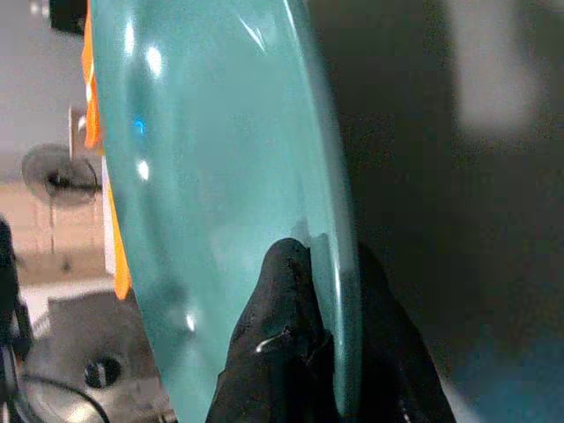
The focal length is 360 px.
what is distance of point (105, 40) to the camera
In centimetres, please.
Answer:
17.2 centimetres.
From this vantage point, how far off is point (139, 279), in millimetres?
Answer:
Approximately 202 millimetres.
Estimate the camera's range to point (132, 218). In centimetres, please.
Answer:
21.2 centimetres, roughly.
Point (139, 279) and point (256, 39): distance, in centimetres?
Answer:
That's roughly 15.4 centimetres.
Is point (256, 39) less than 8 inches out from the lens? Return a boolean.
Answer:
True
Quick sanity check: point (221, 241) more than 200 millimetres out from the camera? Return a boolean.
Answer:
False
